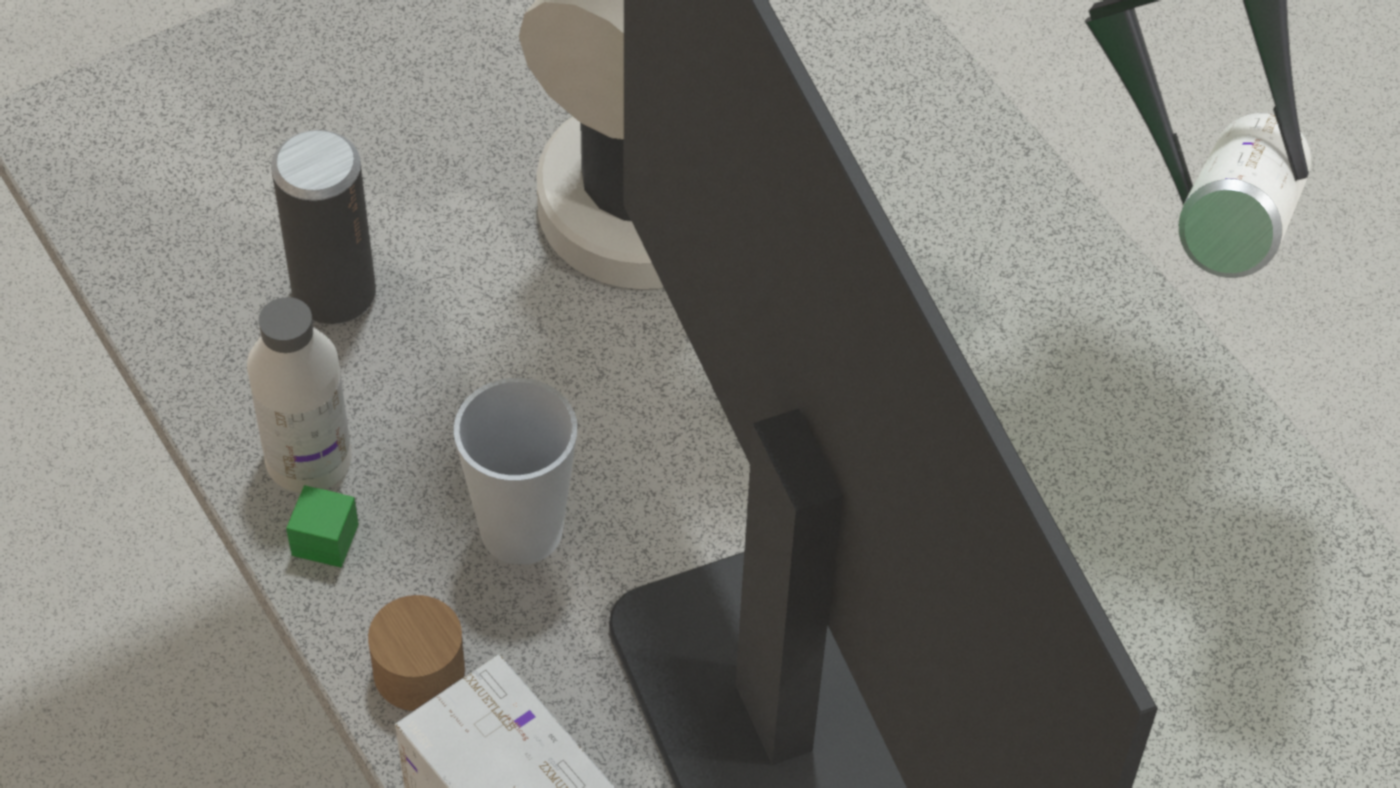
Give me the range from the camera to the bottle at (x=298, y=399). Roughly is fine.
1.6 m, roughly.
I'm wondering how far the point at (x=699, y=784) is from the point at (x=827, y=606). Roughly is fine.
~0.2 m
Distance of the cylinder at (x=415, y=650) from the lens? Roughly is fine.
It's roughly 1.6 m from the lens.
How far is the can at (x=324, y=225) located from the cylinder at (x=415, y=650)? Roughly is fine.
Looks like 0.3 m.
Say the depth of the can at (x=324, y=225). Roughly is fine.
1.7 m from the camera.
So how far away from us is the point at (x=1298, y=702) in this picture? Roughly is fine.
Somewhere near 1.6 m.
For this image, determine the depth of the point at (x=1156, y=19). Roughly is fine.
The depth is 2.8 m.
